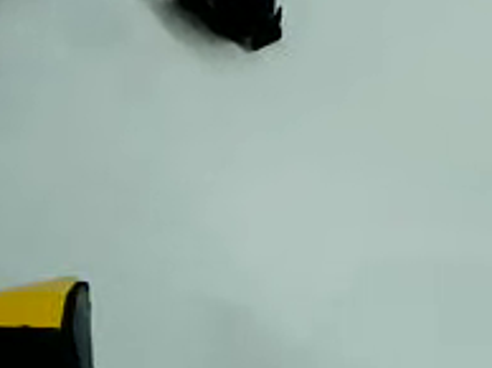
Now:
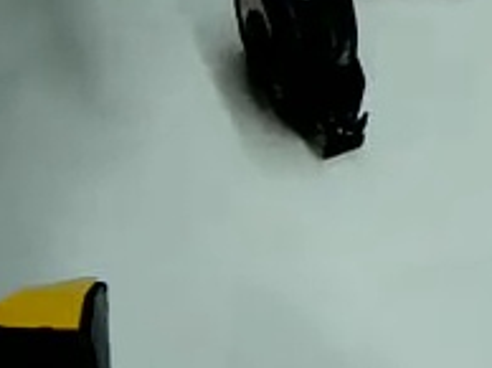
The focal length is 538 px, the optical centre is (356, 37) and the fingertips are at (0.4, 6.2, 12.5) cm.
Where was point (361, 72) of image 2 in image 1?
out of view
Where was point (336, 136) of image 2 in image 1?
[259, 32]
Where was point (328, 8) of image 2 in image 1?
out of view
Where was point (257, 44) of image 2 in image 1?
out of view
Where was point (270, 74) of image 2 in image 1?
out of view
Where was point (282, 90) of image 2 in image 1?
[214, 2]
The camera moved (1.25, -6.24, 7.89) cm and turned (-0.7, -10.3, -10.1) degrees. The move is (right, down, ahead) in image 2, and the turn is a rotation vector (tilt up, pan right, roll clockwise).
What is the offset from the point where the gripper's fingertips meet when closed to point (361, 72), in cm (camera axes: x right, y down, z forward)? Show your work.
Match in image 1: out of view, so can't triangulate
Depth: about 27.8 cm
Right of the camera = (x - centre x) * depth / focal length = (361 - 356) * 27.8 / 538 = 0.3 cm
Down from the camera = (y - centre y) * depth / focal length = (72 - 37) * 27.8 / 538 = 1.8 cm
From the fingertips = (right, down, depth) - fingertips = (0.3, 1.8, 27.8) - (0.4, 6.2, 12.5) = (-0.1, -4.4, 15.3) cm
Between the fingers? no
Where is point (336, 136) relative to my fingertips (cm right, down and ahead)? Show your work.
Match in image 1: (259, 32)
Lens distortion: small
Without the rotation = (259, 32) rotated by (0.7, 10.3, 10.1) degrees = (359, 17)
Disparity in y = 17 - 136 = -119 px
Pixels from centre = 17 - 37 = -20 px
Depth = (focal length * move down - pixels from centre * move ahead) / disparity = (538 * (-6.24) - (-20) * 7.89) / (-119) = (-3357.12 - (-157.8)) / (-119) = -3199.32 / (-119) = 26.9 cm
Right of the camera = (x - centre x) * depth / focal length = (336 - 356) * 26.9 / 538 = -1.0 cm
Down from the camera = (y - centre y) * depth / focal length = (136 - 37) * 26.9 / 538 = 5.0 cm
From the fingertips = (right, down, depth) - fingertips = (-1.0, 5.0, 26.9) - (0.4, 6.2, 12.5) = (-1.4, -1.2, 14.4) cm
Between the fingers? no
